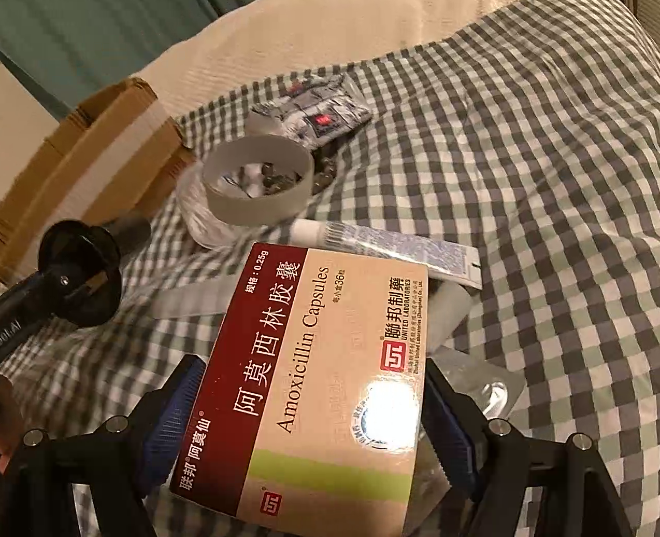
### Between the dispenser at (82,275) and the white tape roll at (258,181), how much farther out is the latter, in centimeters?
The white tape roll at (258,181) sits 14.8 centimetres further back.

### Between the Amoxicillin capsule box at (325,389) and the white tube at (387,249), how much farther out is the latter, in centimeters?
The white tube at (387,249) sits 8.3 centimetres further back.

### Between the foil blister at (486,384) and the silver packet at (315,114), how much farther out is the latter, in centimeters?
The silver packet at (315,114) sits 14.7 centimetres further back.

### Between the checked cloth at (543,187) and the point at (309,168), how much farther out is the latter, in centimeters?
The point at (309,168) sits 6.1 centimetres further back.

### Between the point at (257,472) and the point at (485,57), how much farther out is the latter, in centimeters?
The point at (485,57) sits 15.7 centimetres further back.

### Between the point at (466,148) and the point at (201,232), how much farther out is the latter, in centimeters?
The point at (201,232) sits 5.2 centimetres further back.

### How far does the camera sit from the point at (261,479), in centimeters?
Roughly 7.9 centimetres from the viewpoint.

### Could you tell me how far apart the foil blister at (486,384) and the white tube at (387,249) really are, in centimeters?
Estimated: 9.0 centimetres.

